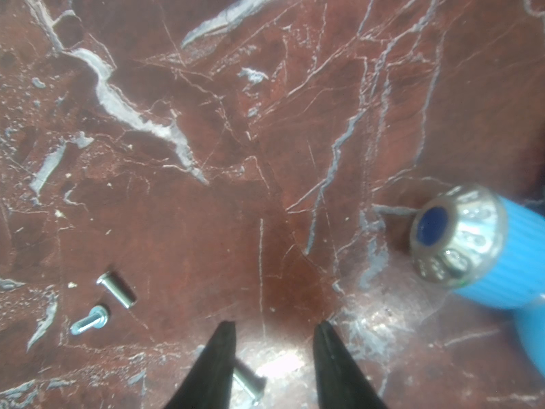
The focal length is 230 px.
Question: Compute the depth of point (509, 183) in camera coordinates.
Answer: 106 mm.

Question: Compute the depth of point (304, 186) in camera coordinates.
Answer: 119 mm.

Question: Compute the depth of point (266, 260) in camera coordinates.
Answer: 121 mm.

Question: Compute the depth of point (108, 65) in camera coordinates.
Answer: 135 mm.

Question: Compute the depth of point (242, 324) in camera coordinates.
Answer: 123 mm.

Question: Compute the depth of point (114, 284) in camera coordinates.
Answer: 130 mm.

